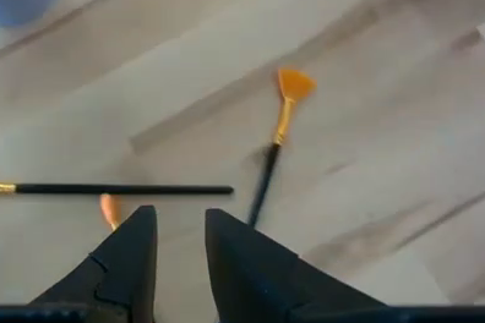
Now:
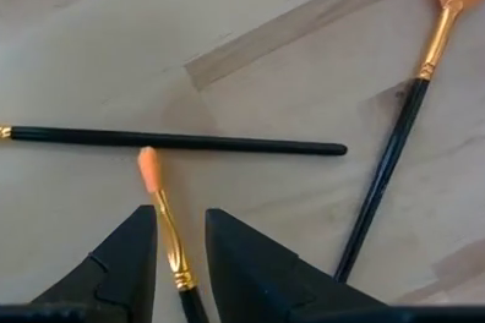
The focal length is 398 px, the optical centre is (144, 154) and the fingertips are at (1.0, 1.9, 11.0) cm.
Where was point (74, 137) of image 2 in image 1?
[58, 189]
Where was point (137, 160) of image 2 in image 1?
[100, 203]
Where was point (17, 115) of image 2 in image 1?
[20, 176]
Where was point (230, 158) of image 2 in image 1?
[160, 199]
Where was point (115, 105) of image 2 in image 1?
[85, 167]
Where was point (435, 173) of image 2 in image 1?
[290, 203]
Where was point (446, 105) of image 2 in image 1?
[294, 160]
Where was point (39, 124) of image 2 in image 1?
[35, 181]
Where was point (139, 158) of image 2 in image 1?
[101, 201]
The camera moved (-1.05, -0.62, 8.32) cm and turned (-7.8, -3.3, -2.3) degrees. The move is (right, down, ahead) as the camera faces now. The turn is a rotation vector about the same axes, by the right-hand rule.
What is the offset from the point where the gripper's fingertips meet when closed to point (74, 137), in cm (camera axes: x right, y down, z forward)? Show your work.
Match in image 1: (58, 189)
Lens distortion: small
Without the rotation = (58, 189) rotated by (7.8, 3.3, 2.3) degrees = (82, 132)
Disparity in x = 82 - 74 = 8 px, too small to triangulate
Estimated depth: about 15.7 cm
Right of the camera = (x - centre x) * depth / focal length = (74 - 144) * 15.7 / 398 = -2.8 cm
Down from the camera = (y - centre y) * depth / focal length = (137 - 154) * 15.7 / 398 = -0.7 cm
Offset = (right, down, depth) - fingertips = (-2.8, -0.7, 15.7) - (1.0, 1.9, 11.0) = (-3.8, -2.6, 4.7) cm
If I closed now, would that point be between the fingertips? no
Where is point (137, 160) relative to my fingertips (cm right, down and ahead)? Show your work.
Match in image 1: (100, 203)
Lens distortion: small, but the parallax is too slight for a reliable depth
Estimated depth: about 15.7 cm
Right of the camera = (x - centre x) * depth / focal length = (137 - 144) * 15.7 / 398 = -0.3 cm
Down from the camera = (y - centre y) * depth / focal length = (160 - 154) * 15.7 / 398 = 0.2 cm
Offset = (right, down, depth) - fingertips = (-0.3, 0.2, 15.7) - (1.0, 1.9, 11.0) = (-1.3, -1.7, 4.7) cm
If I closed now, would that point be between the fingertips? no
